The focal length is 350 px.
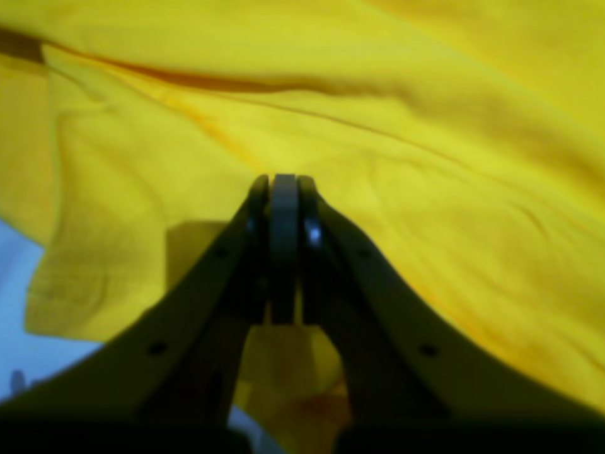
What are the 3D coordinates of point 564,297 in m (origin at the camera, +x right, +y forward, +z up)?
(0.097, 0.130, -0.026)

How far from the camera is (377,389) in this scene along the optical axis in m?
0.07

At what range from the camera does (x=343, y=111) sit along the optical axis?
13.3cm

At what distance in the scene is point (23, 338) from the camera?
0.13m

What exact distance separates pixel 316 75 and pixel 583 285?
0.12 m

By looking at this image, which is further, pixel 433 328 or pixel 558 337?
pixel 558 337

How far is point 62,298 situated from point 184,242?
0.05 meters

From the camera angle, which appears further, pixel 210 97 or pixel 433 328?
pixel 210 97

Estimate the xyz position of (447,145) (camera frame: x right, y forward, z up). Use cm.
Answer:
(5.4, 13.2, 3.1)

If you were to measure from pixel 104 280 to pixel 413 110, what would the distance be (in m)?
0.13

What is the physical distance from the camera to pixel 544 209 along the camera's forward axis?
0.423 ft

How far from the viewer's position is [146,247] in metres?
0.13

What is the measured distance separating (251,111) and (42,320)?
0.366 feet

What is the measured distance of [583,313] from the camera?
0.425 feet

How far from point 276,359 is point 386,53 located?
117mm

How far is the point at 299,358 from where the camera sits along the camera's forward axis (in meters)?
0.12

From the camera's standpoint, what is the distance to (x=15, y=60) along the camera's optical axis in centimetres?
12.8

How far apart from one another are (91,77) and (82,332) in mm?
96

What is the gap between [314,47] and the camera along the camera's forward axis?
0.420 ft

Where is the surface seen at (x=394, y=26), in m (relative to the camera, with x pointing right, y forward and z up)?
(0.035, 0.131, 0.075)
